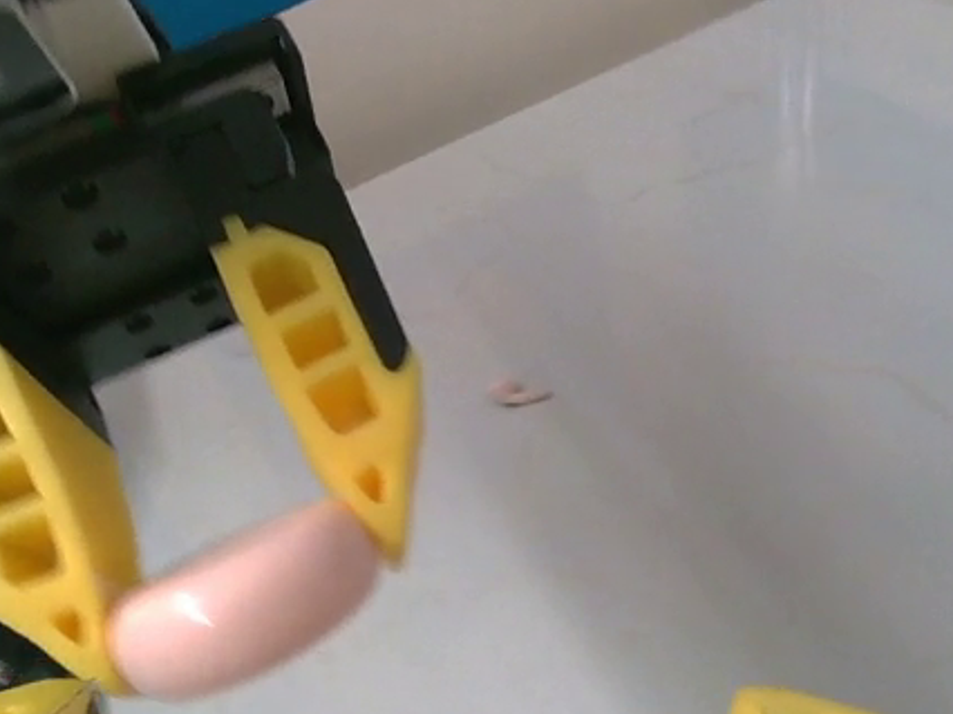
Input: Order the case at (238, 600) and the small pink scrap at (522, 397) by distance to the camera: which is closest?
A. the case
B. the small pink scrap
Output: A
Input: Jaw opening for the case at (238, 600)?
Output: 2.0 centimeters
